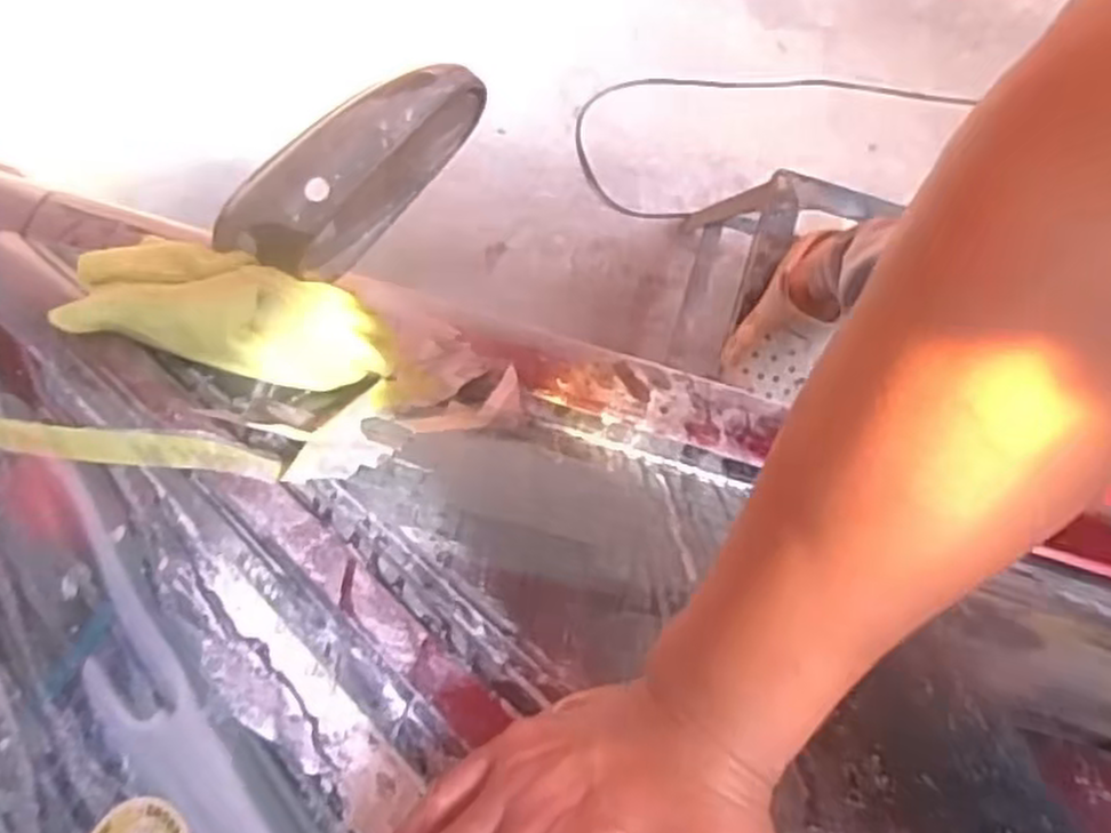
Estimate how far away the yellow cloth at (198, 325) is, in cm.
57.5
